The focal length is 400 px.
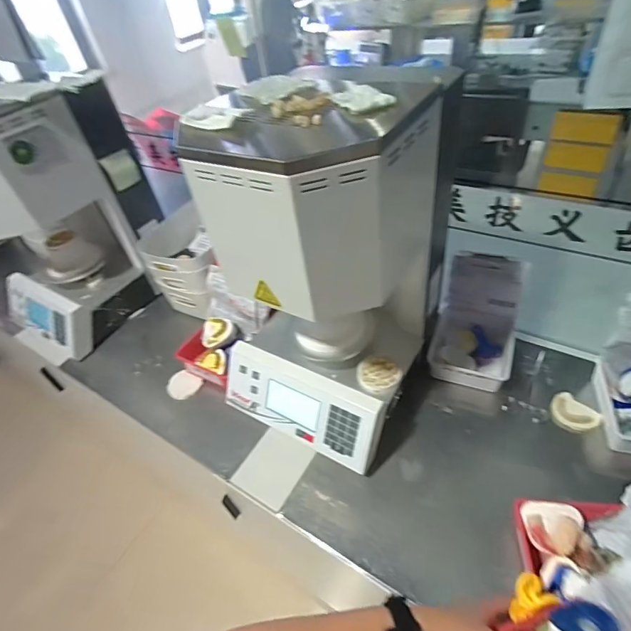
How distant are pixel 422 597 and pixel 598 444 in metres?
0.443

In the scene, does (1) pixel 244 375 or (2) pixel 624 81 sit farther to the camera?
(1) pixel 244 375

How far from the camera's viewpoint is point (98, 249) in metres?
1.100

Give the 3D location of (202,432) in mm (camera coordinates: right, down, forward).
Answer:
(-245, 253, 870)

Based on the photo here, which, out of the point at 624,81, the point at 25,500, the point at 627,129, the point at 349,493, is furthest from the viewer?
the point at 627,129

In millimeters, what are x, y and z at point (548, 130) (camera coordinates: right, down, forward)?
(1279, -1013, 2203)

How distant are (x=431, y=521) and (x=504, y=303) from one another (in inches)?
18.29

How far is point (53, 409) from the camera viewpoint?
199.5 centimetres

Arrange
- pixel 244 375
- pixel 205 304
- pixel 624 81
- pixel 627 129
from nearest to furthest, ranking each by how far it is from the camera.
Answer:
pixel 624 81 → pixel 244 375 → pixel 205 304 → pixel 627 129

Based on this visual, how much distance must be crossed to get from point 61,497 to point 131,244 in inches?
55.41

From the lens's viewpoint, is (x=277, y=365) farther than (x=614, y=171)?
No

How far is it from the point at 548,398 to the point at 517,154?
2.127 meters

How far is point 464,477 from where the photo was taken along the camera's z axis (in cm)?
71.5

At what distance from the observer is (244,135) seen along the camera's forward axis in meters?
0.473

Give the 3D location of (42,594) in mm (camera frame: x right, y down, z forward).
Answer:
(-1109, 1132, 1628)

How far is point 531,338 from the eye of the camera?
881mm

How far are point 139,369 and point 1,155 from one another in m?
0.518

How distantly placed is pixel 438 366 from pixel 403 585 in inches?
15.91

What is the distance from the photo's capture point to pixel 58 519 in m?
1.767

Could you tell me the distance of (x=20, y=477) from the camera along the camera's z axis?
72.42 inches

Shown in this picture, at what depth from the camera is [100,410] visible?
6.195ft

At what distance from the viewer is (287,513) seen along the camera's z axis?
703 millimetres
